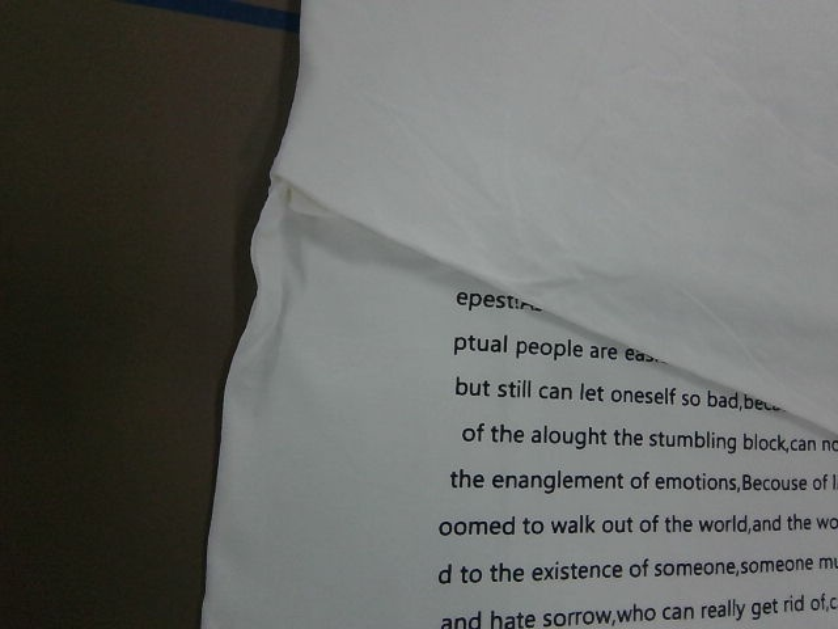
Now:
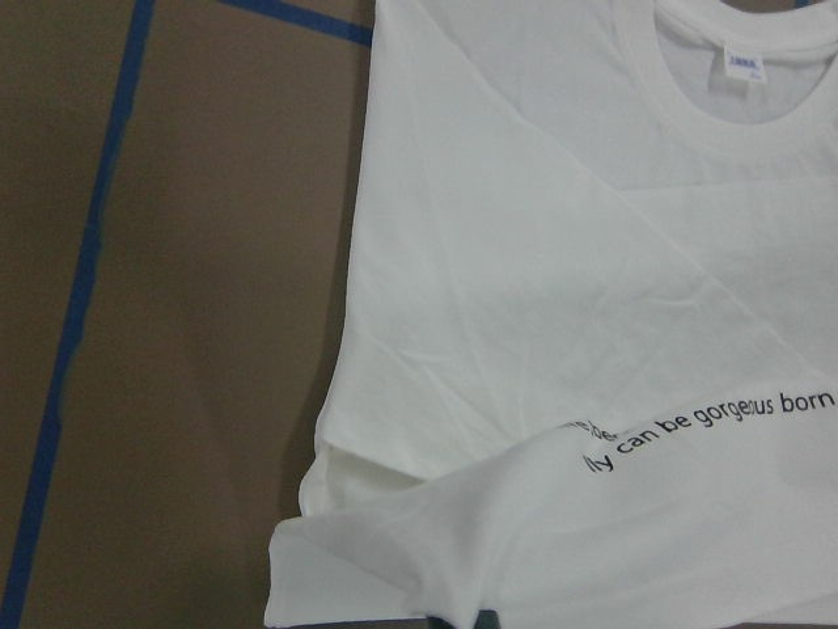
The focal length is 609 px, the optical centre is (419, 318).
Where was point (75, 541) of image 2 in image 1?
out of view
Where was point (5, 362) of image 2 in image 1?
out of view
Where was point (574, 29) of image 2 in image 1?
out of view
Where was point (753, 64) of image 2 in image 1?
out of view
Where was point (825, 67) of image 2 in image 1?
out of view
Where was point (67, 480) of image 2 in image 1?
out of view
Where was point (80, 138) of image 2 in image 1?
out of view
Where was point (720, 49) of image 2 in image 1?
out of view
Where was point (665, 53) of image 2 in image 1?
out of view
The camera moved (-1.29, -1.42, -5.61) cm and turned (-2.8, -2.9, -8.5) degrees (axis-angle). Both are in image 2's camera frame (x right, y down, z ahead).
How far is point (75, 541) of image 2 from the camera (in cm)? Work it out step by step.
Match in image 1: out of view, so can't triangulate
Depth ≈ 30.8 cm
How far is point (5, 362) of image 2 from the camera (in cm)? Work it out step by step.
Match in image 1: out of view, so can't triangulate
Depth ≈ 30.3 cm
